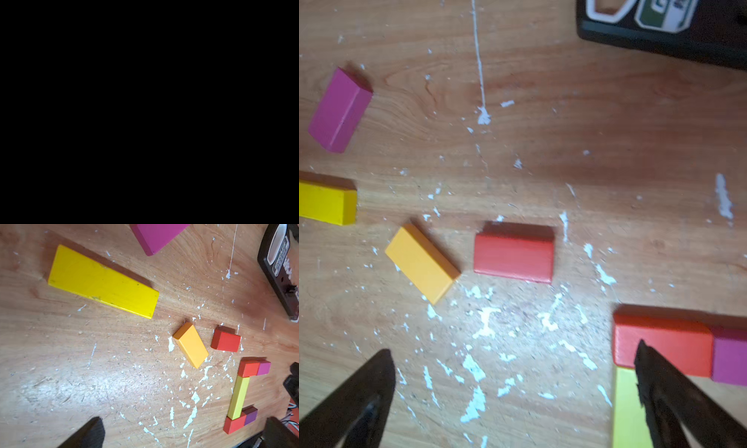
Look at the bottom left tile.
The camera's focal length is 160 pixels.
the long black bar at (278, 263) depth (from camera): 27 centimetres
which farther point (160, 250) or point (146, 228): point (160, 250)
camera depth of point (61, 353): 17 centimetres
range to point (203, 391): 27 centimetres
closer one (point (147, 270), point (286, 362)): point (147, 270)
the long black bar at (278, 263)–point (147, 270) distance: 28 centimetres
camera-to-point (25, 309) distance: 15 centimetres
